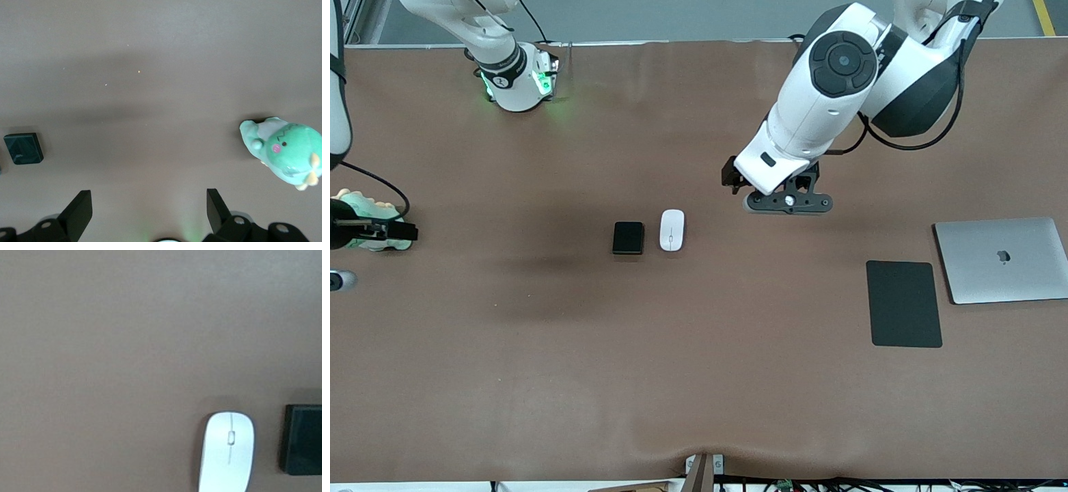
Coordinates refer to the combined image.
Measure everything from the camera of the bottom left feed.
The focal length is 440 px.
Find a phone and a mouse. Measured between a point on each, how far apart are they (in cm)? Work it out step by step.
Phone: at (313, 441), depth ≈ 51.7 cm
Mouse: at (226, 457), depth ≈ 49.2 cm
Offset in the image plane ≈ 11.1 cm
Depth offset = 51.7 − 49.2 = 2.5 cm
Total distance = √(offset in the image plane² + depth offset²) = √(11.1² + 2.5²) = 11.4 cm
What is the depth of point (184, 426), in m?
0.504
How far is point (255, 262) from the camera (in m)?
0.471
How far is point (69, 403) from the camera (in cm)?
48.1
